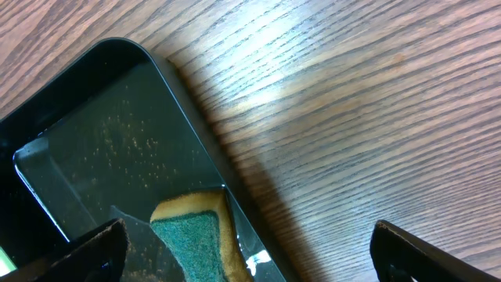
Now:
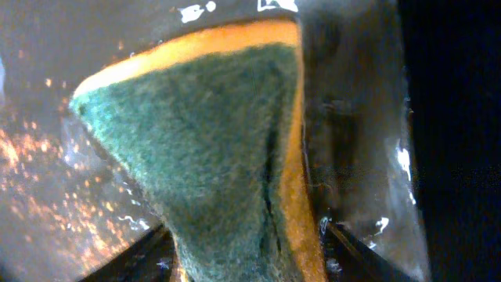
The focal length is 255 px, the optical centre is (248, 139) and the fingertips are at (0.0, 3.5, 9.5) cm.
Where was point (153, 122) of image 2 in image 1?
[175, 231]
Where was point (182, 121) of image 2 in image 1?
[183, 232]
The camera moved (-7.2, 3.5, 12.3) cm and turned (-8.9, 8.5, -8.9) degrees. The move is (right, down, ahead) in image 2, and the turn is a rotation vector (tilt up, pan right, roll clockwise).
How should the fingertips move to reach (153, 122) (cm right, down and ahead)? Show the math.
Match in image 1: (175, 231)
Lens distortion: small
Corrected for the turn = (175, 231) rotated by (8.9, -8.5, 8.9) degrees = (125, 177)
Shift in y = 177 - 122 = 55 px
Pixels from centre = 177 - 139 = 38 px
Depth = (focal length * move down - pixels from centre * move ahead) / shift = (255 * 3.5 - 38 * 12.3) / 55 = (892.5 - 467.4) / 55 = 425.1 / 55 = 7.7 cm
Right of the camera = (x - centre x) * depth / focal length = (153 - 248) * 7.7 / 255 = -2.9 cm
Down from the camera = (y - centre y) * depth / focal length = (122 - 139) * 7.7 / 255 = -0.5 cm
From the fingertips = (right, down, depth) - fingertips = (-2.9, -0.5, 7.7) - (0.0, 3.5, 9.5) = (-2.9, -4.0, -1.8) cm
If I closed now, would that point be between the fingertips? no
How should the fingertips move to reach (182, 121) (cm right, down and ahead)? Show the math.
Match in image 1: (183, 232)
Lens distortion: small
Corrected for the turn = (183, 232) rotated by (8.9, -8.5, 8.9) degrees = (133, 179)
Shift in y = 179 - 121 = 58 px
Pixels from centre = 179 - 139 = 40 px
Depth = (focal length * move down - pixels from centre * move ahead) / shift = (255 * 3.5 - 40 * 12.3) / 58 = (892.5 - 492) / 58 = 400.5 / 58 = 6.9 cm
Right of the camera = (x - centre x) * depth / focal length = (182 - 248) * 6.9 / 255 = -1.8 cm
Down from the camera = (y - centre y) * depth / focal length = (121 - 139) * 6.9 / 255 = -0.5 cm
From the fingertips = (right, down, depth) - fingertips = (-1.8, -0.5, 6.9) - (0.0, 3.5, 9.5) = (-1.8, -4.0, -2.6) cm
If I closed now, would that point be between the fingertips? no
